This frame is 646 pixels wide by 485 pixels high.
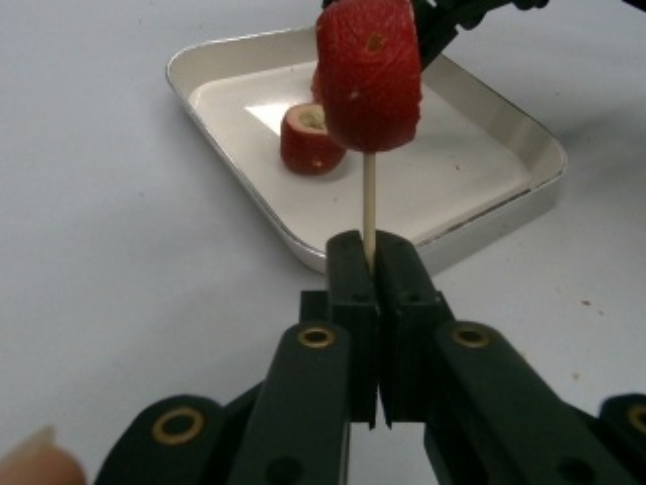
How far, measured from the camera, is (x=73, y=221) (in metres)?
0.157

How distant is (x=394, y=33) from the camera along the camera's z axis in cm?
6.8

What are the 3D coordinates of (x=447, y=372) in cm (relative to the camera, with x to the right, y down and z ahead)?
(1.8, 1.9, 6.2)

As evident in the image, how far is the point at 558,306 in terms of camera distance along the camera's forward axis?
167 mm

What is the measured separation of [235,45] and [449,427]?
0.694 feet

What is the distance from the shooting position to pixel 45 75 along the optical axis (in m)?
0.209

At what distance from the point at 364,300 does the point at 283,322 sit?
73 mm

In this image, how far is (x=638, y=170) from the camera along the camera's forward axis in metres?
0.239

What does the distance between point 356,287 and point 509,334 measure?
0.101m

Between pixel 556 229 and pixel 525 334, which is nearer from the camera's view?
pixel 525 334

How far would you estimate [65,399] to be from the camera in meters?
0.118

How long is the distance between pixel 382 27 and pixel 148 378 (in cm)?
11.0

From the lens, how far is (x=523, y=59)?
310mm

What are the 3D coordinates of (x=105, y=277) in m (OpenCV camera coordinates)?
(-0.072, 0.012, 0.144)

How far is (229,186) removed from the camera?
180 mm

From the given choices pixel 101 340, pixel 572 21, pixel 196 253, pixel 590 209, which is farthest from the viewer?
pixel 572 21

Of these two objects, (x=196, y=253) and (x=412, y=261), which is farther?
(x=196, y=253)

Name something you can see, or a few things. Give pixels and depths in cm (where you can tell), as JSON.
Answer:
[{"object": "thin wooden skewer", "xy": [370, 199]}, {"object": "fruit slice", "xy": [370, 71], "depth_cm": 6.8}]
